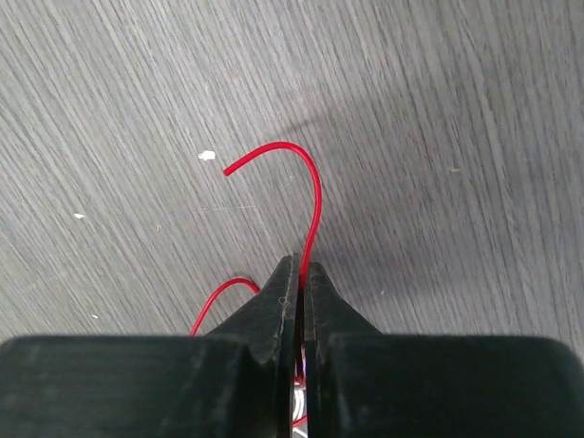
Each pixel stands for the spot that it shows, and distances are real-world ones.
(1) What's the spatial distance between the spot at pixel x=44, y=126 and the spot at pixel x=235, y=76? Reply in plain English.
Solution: They're about 76 mm apart.
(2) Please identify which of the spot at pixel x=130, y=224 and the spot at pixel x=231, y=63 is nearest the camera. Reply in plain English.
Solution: The spot at pixel x=231, y=63 sits closer.
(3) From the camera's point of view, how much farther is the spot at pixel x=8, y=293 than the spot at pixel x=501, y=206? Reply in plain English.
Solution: By about 55 mm.
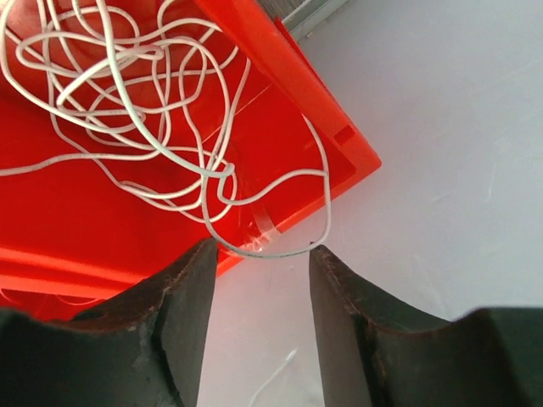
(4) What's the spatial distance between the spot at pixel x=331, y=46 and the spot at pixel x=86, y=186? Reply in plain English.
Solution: They're about 156 mm apart.
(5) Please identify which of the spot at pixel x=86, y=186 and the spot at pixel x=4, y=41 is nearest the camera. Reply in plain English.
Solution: The spot at pixel x=4, y=41 sits closer.
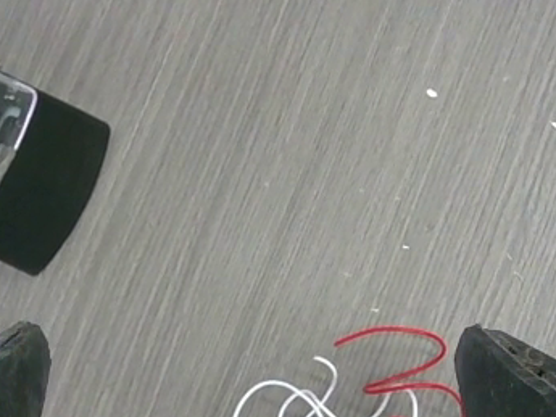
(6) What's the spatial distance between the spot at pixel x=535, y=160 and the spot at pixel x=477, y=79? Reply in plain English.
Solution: They're about 51 mm apart.
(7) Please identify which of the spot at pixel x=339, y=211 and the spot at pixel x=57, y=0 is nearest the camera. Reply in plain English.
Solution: The spot at pixel x=339, y=211 sits closer.
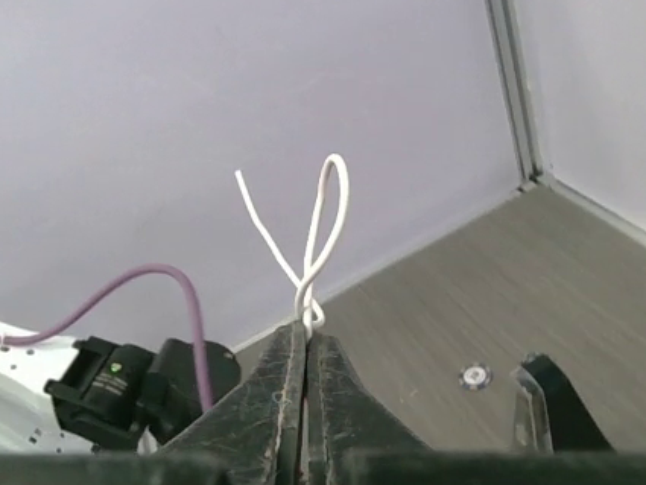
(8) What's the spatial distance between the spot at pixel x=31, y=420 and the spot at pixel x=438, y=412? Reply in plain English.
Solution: They're about 452 mm apart.
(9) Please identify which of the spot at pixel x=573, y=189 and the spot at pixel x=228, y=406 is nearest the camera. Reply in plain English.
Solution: The spot at pixel x=228, y=406 sits closer.
